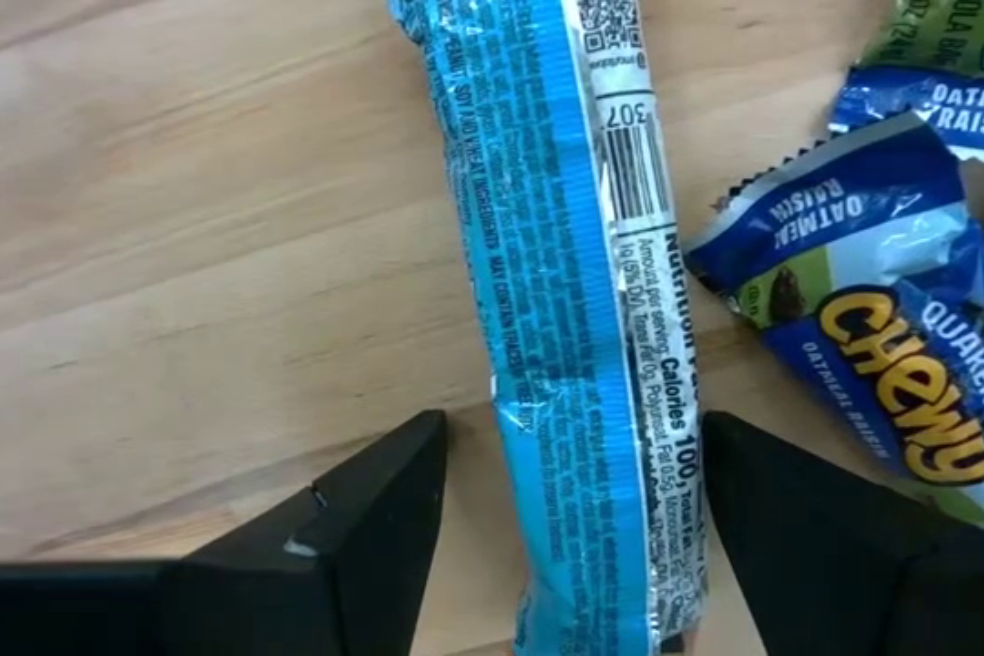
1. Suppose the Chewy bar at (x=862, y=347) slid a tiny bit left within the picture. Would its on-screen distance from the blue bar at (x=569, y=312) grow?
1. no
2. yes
1
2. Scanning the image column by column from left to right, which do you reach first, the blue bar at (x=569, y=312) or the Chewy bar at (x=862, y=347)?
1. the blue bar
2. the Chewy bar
1
